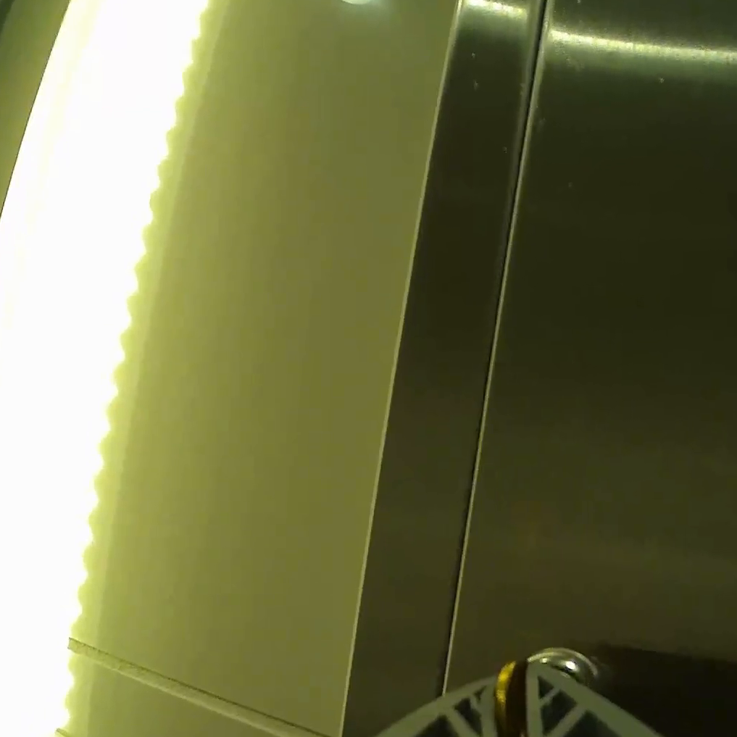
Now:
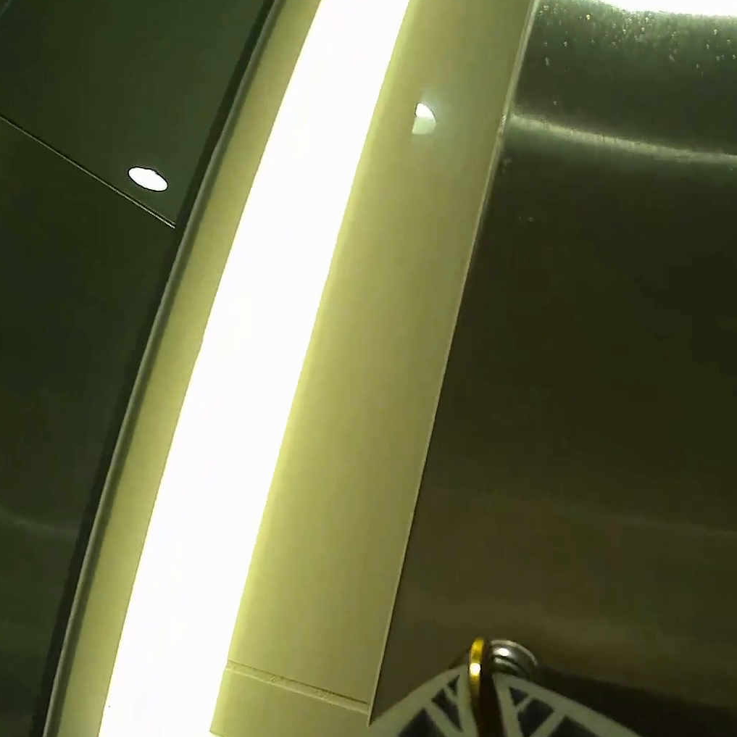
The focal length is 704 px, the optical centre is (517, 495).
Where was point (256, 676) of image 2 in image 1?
[105, 659]
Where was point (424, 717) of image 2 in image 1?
on the gripper
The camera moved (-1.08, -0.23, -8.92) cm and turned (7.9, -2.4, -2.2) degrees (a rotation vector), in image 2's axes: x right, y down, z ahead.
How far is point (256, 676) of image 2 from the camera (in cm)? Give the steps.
Match in image 1: (105, 659)
Lens distortion: too large to triangulate
Depth by eye ≈ 29.5 cm
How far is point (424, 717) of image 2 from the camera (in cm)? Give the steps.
Match in image 1: it moves with the camera, so can't triangulate
Depth by eye ≈ 10.4 cm
